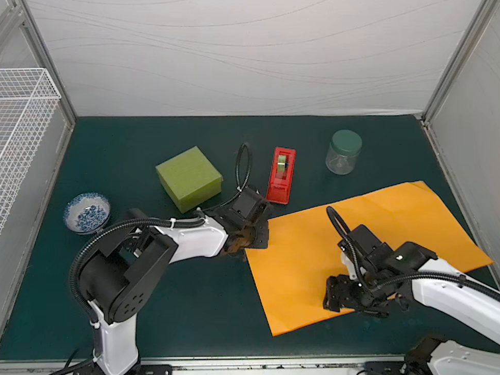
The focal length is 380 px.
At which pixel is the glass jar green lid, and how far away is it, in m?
(343, 148), 1.035 m
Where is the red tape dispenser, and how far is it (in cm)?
(280, 189), 99.3 cm
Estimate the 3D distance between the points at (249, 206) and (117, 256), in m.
0.304
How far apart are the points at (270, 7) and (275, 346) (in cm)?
81.3
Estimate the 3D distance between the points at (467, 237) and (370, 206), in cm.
24.5
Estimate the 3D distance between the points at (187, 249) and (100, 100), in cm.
81.3
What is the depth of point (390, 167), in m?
1.116
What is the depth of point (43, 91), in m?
0.770
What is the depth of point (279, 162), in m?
1.035
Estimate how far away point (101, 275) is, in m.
0.499
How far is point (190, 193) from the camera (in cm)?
97.1
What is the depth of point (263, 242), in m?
0.857
